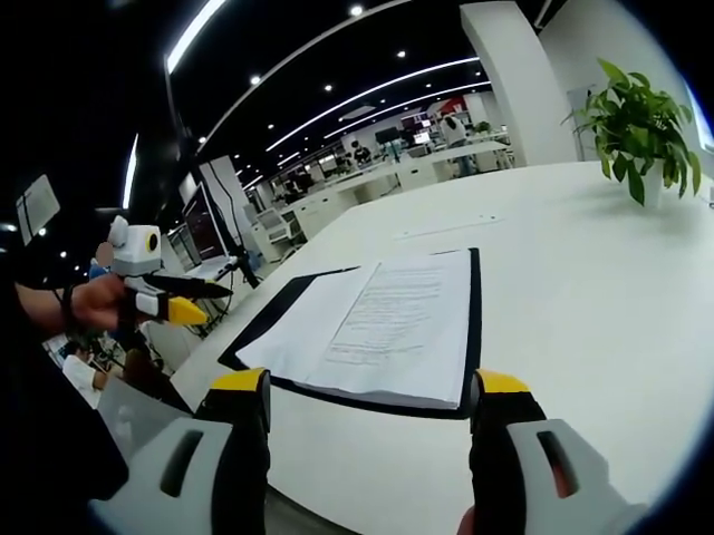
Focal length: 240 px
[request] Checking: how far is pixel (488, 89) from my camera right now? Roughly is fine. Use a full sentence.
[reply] Measured from the camera, pixel (488, 89) is 465 centimetres away.
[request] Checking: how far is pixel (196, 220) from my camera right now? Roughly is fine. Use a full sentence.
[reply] Measured from the camera, pixel (196, 220) is 62 centimetres away.
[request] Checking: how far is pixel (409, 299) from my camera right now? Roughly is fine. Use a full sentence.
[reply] Measured from the camera, pixel (409, 299) is 35 centimetres away.
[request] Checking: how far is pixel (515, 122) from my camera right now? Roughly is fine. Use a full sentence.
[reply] Measured from the camera, pixel (515, 122) is 177 centimetres away.
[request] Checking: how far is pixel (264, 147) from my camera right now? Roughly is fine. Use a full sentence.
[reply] Measured from the camera, pixel (264, 147) is 481 centimetres away.
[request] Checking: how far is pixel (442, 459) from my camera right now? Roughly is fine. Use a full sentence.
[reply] Measured from the camera, pixel (442, 459) is 14 centimetres away.
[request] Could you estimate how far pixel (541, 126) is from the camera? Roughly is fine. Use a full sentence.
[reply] From where the picture was taken, pixel (541, 126) is about 165 centimetres away.
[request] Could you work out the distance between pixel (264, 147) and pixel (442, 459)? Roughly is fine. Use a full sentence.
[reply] The Euclidean distance from pixel (264, 147) to pixel (442, 459) measures 622 centimetres.
